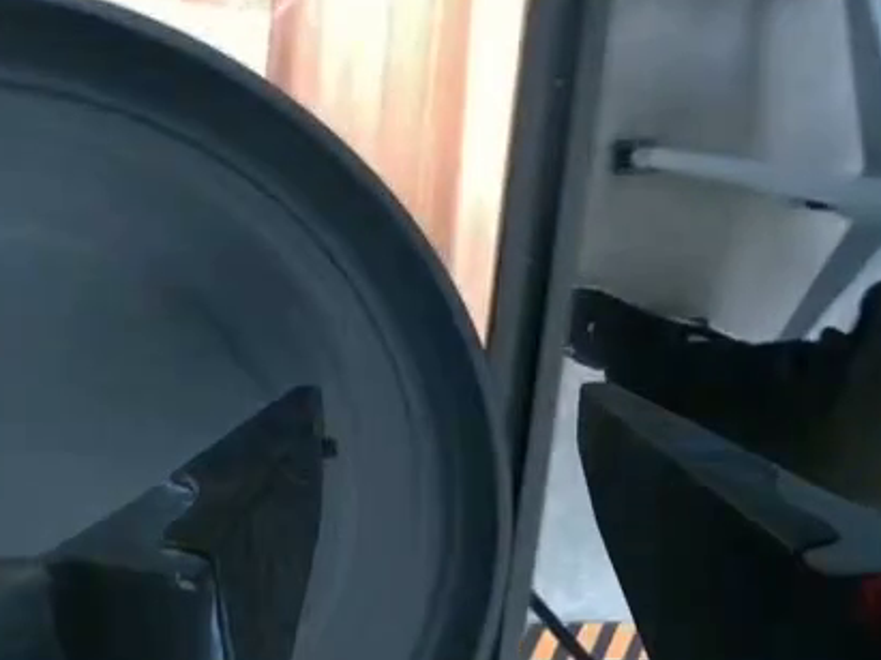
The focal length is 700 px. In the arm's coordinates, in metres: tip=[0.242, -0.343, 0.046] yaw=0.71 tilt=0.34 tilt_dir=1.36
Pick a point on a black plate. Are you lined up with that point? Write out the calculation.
Black plate: at (50, 245)
Spot straight below the gripper: (389, 362)
Gap right in the picture: about -0.064 m
Gap up in the picture: about 0.025 m
Picture right, in the arm's axes = (cos(yaw), sin(yaw)) = (cos(0.71), sin(0.71)) = (0.758, 0.652)
Picture up, in the arm's axes = (-sin(yaw), cos(yaw)) = (-0.652, 0.758)
Move = gap right * picture right + gap up * picture up = -0.064 * (0.758, 0.652) + 0.025 * (-0.652, 0.758) = (-0.065, -0.023) m
Goal = tip + move = (0.242, -0.343) + (-0.065, -0.023) = (0.177, -0.366) m
Distance to move = sqrt((-0.065)^2 + (-0.023)^2) = 0.069 m
Lined up (within 0.02 m)? 0.069 >= 0.02, so no
